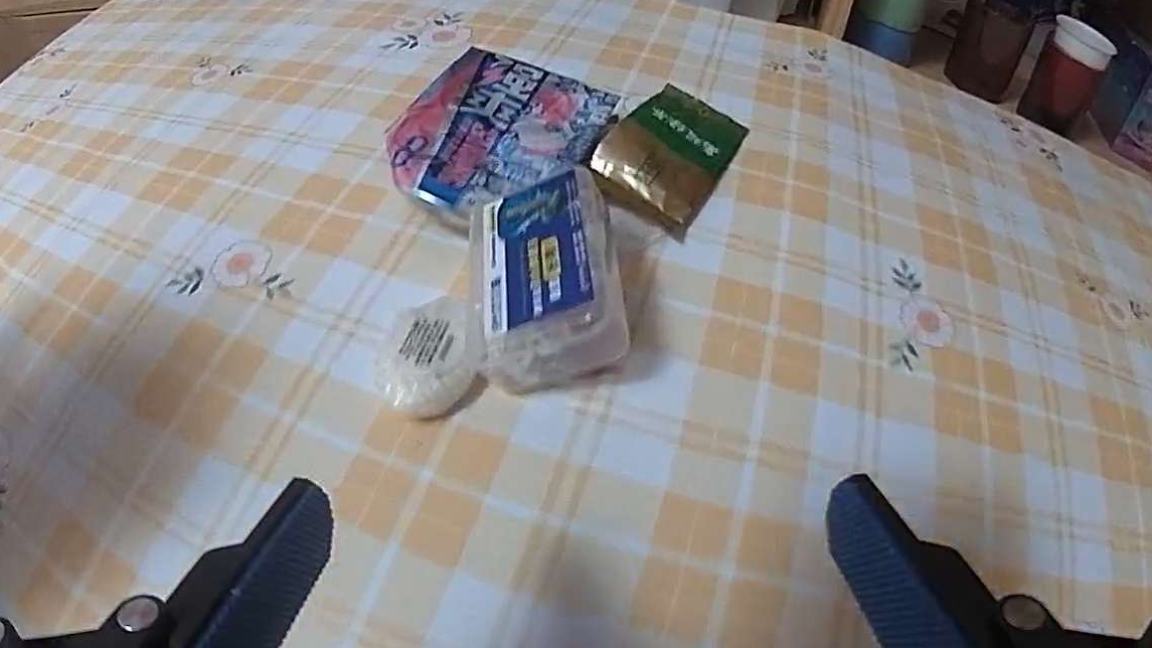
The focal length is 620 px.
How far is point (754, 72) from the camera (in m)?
0.390
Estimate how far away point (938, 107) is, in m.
0.396
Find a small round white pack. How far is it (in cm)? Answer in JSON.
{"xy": [429, 357], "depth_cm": 21.6}
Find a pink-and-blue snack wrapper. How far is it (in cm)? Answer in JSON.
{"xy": [497, 126], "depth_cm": 29.3}
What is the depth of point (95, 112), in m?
0.347
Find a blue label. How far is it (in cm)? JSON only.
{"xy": [547, 282], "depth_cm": 20.9}
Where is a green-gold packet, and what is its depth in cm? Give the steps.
Pixel: (668, 151)
Edges: (616, 122), (716, 186)
Size in the image = sqrt((716 - 616)^2 + (186 - 122)^2) = 119 px
Actual size: about 5.9 cm
Depth = focal length * actual size / size in the image = 620 * 5.9 / 119 = 30.7 cm
